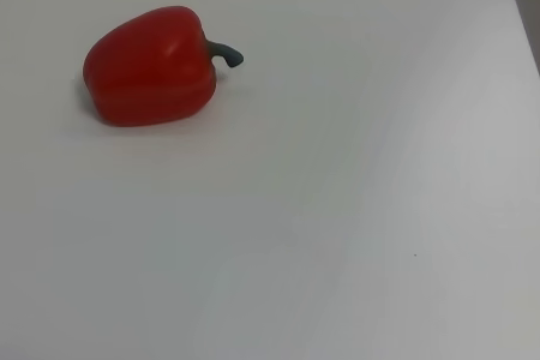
> The red fruit at column 148, row 72 — how wide is it in reality? No need to be exact. Use a full sentence.
In reality, the red fruit at column 148, row 72 is 91 mm wide.
> Please tell me the depth of the red fruit at column 148, row 72 as seen from the camera. No need to be exact. Use a full sentence.
Relative to the camera, the red fruit at column 148, row 72 sits at a depth of 459 mm.
